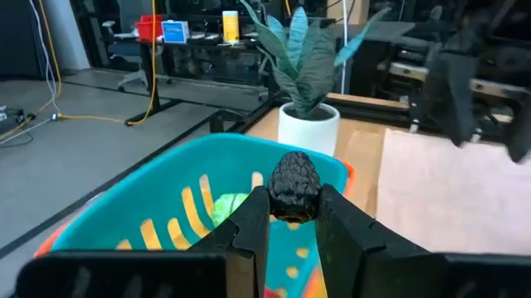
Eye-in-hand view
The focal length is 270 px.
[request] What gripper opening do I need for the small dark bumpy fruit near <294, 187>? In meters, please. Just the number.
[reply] 0.019
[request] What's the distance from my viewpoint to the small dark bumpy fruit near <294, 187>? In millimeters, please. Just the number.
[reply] 95
